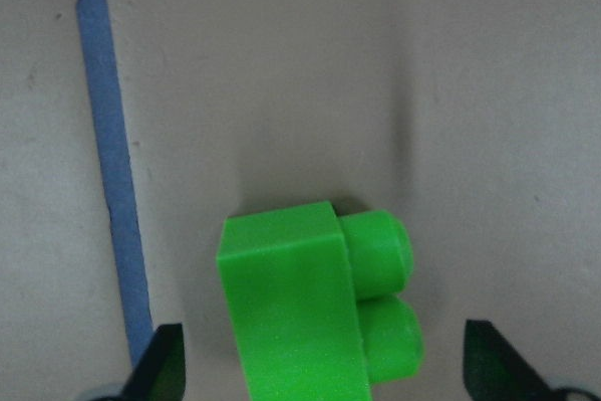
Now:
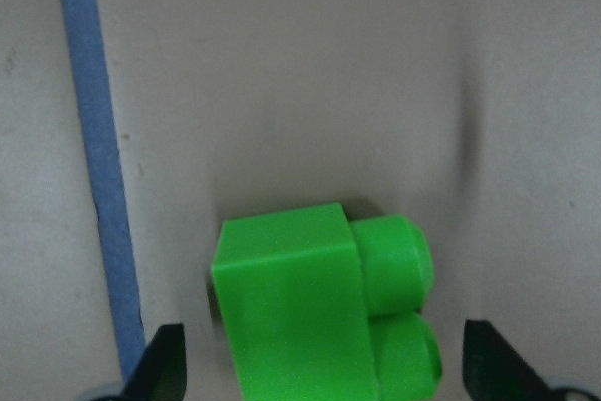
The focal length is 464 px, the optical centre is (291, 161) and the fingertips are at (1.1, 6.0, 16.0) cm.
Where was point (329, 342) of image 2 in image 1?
[322, 324]
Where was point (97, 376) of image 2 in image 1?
[107, 367]
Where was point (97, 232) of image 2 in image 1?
[109, 232]
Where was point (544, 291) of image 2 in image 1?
[515, 278]
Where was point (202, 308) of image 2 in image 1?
[205, 299]
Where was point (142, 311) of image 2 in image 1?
[151, 304]
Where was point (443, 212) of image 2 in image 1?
[421, 207]
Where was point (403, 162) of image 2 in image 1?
[384, 163]
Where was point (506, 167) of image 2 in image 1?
[476, 166]
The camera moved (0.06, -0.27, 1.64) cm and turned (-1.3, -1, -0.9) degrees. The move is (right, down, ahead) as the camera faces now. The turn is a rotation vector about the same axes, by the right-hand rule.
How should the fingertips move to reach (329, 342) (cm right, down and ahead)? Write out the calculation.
In image 1: (322, 324)
Lens distortion: small
Without the rotation = (322, 324) rotated by (1.3, 1, 0.9) degrees = (327, 313)
Parallax in y = 313 - 342 = -29 px
Pixels from centre = 313 - 161 = 152 px
Depth = (focal length * move down - pixels from centre * move ahead) / parallax = (464 * (-0.27) - 152 * 1.64) / (-29) = (-125.28 - 249.28) / (-29) = -374.56 / (-29) = 12.9 cm
Right of the camera = (x - centre x) * depth / focal length = (329 - 291) * 12.9 / 464 = 1.1 cm
Down from the camera = (y - centre y) * depth / focal length = (342 - 161) * 12.9 / 464 = 5.0 cm
Offset = (right, down, depth) - fingertips = (1.1, 5.0, 12.9) - (1.1, 6.0, 16.0) = (0.0, -1.0, -3.1) cm
Between the fingers? maybe
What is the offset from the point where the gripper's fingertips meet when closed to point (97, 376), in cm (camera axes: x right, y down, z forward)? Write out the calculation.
In image 1: (107, 367)
Lens distortion: small
Without the rotation = (107, 367) rotated by (1.3, 1, 0.9) degrees = (115, 350)
Parallax in y = 350 - 376 = -26 px
Pixels from centre = 350 - 161 = 189 px
Depth = (focal length * move down - pixels from centre * move ahead) / parallax = (464 * (-0.27) - 189 * 1.64) / (-26) = (-125.28 - 309.96) / (-26) = -435.24 / (-26) = 16.7 cm
Right of the camera = (x - centre x) * depth / focal length = (97 - 291) * 16.7 / 464 = -7.0 cm
Down from the camera = (y - centre y) * depth / focal length = (376 - 161) * 16.7 / 464 = 7.7 cm
Offset = (right, down, depth) - fingertips = (-7.0, 7.7, 16.7) - (1.1, 6.0, 16.0) = (-8.1, 1.7, 0.7) cm
Between the fingers? no
